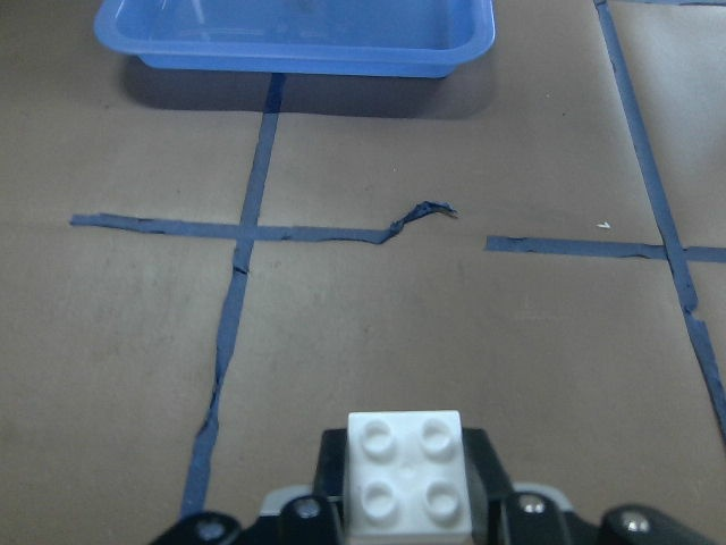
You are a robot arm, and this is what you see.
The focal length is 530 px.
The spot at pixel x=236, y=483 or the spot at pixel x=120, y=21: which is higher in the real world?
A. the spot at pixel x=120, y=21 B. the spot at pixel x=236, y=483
A
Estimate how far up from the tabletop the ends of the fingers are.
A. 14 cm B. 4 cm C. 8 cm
C
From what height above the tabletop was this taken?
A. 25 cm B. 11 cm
A
